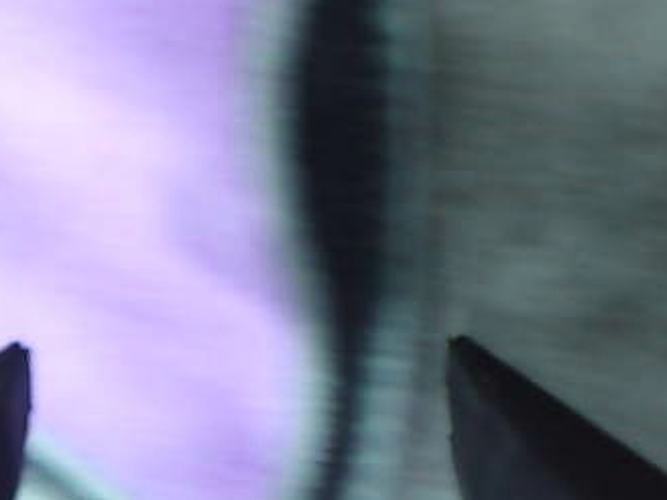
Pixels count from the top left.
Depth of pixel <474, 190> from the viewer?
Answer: It's roughly 4.8 inches from the lens.
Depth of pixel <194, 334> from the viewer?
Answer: It's roughly 5.7 inches from the lens.
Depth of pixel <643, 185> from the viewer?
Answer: It's roughly 4.4 inches from the lens.
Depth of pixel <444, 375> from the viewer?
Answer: It's roughly 5.3 inches from the lens.
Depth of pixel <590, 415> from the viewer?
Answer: It's roughly 4.9 inches from the lens.
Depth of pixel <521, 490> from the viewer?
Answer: It's roughly 4.0 inches from the lens.
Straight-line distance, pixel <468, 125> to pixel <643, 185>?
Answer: About 0.9 inches apart.
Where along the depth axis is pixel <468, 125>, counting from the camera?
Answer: That's 4.7 inches.
